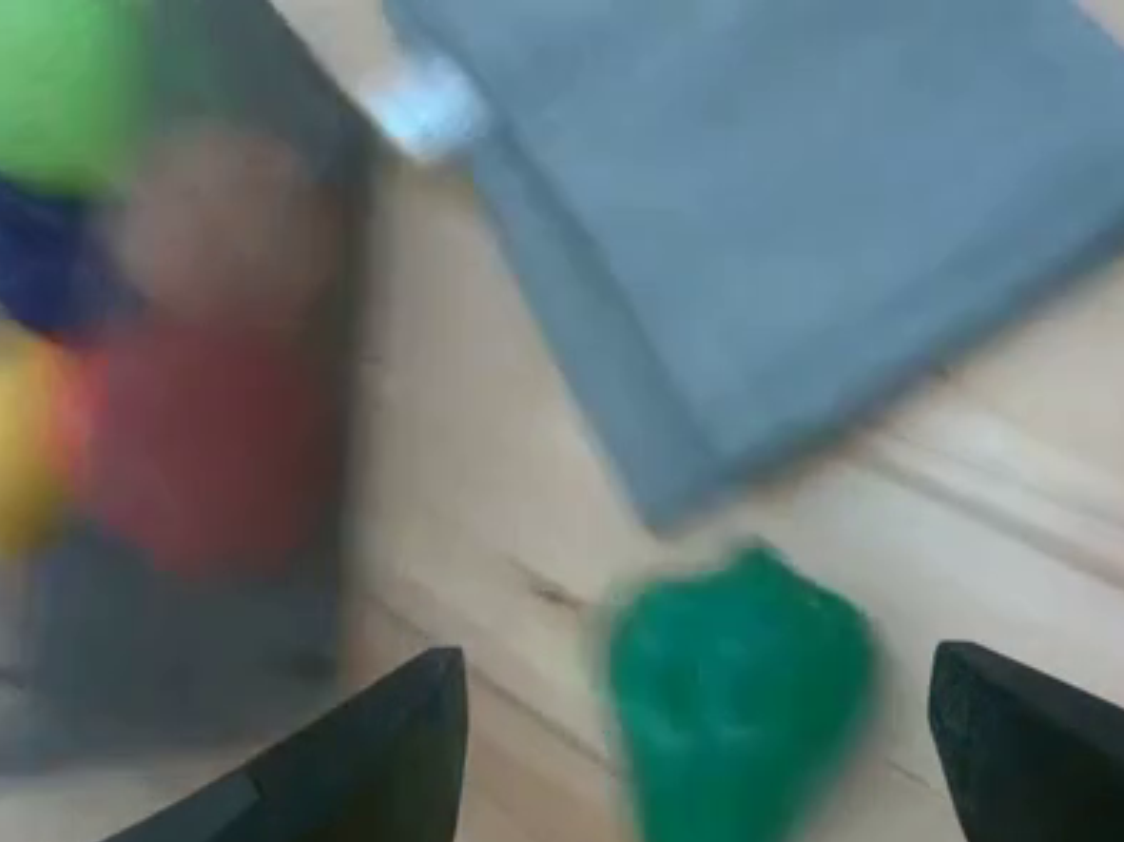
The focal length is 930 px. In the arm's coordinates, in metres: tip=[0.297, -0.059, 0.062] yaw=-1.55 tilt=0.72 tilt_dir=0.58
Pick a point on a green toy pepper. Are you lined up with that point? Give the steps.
Green toy pepper: at (740, 643)
Spot straight below the gripper: (786, 689)
Offset right in the image ≈ -0.007 m
Offset up in the image ≈ 0.007 m
Image right, in the arm's axes = (cos(yaw), sin(yaw)) = (cos(-1.55), sin(-1.55)) = (0.021, -1.000)
Image up, in the arm's axes = (-sin(yaw), cos(yaw)) = (1.000, 0.021)
Move = offset right × image right + offset up × image up = -0.007 × (0.021, -1.000) + 0.007 × (1.000, 0.021) = (0.007, 0.007) m
Goal = tip + move = (0.297, -0.059) + (0.007, 0.007) = (0.304, -0.052) m
Length of the move = √(0.007² + 0.007²) = 0.010 m
Lined up (within 0.02 m)? 0.010 < 0.02, so yes
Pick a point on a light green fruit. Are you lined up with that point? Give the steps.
Light green fruit: at (24, 72)
Spot straight below the gripper: (786, 689)
Offset right in the image ≈ -0.161 m
Offset up in the image ≈ 0.139 m
Image right, in the arm's axes = (cos(yaw), sin(yaw)) = (cos(-1.55), sin(-1.55)) = (0.021, -1.000)
Image up, in the arm's axes = (-sin(yaw), cos(yaw)) = (1.000, 0.021)
Move = offset right × image right + offset up × image up = -0.161 × (0.021, -1.000) + 0.139 × (1.000, 0.021) = (0.136, 0.164) m
Goal = tip + move = (0.297, -0.059) + (0.136, 0.164) = (0.433, 0.105) m
Length of the move = √(0.136² + 0.164²) = 0.213 m
Lined up (within 0.02 m)? 0.213 ≥ 0.02, so no
